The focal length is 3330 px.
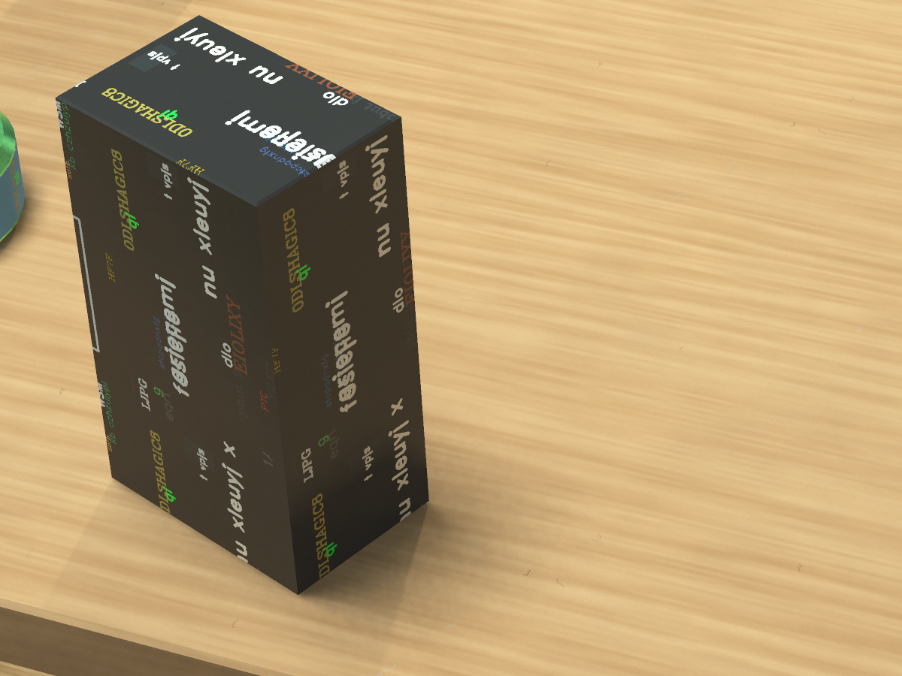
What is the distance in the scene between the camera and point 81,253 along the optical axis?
3.577 ft

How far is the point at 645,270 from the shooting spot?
1230 mm

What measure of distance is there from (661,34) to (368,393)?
32.8 cm

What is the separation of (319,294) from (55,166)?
290mm

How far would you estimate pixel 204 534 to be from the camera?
112.4cm

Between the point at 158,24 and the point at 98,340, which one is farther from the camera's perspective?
the point at 158,24

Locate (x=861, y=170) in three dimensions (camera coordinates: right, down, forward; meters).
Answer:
(0.157, -0.064, 1.274)

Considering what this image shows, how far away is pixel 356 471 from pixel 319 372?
50mm

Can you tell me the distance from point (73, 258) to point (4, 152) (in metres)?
0.048

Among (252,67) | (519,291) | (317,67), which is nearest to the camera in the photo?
(252,67)

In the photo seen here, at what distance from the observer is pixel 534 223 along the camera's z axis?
49.49 inches

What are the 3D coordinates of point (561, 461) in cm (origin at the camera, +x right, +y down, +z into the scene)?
(3.8, 4.3, 114.7)

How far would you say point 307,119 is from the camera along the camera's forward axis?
103.6 centimetres

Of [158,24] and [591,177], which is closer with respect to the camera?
[591,177]

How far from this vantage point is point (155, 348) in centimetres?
108.6

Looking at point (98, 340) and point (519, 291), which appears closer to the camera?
point (98, 340)

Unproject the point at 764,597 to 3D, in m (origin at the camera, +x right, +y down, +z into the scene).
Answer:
(0.102, 0.085, 1.088)

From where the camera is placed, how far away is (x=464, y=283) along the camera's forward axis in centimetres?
123.0

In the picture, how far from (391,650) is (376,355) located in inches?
3.75

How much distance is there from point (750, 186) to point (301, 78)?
10.61 inches

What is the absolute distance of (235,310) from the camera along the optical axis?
40.91 inches

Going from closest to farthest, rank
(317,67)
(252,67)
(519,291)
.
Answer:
(252,67) → (519,291) → (317,67)

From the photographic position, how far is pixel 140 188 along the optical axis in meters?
1.044
